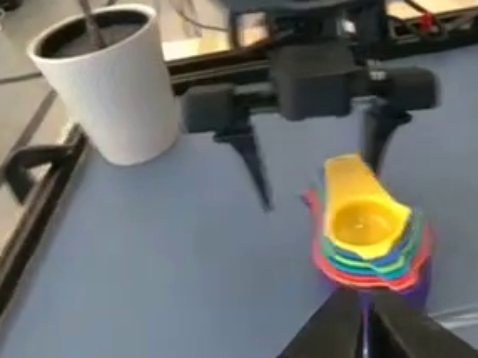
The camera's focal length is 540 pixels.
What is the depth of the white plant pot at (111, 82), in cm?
53.5
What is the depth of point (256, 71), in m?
0.694
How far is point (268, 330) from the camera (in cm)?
41.1
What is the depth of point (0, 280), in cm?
47.4
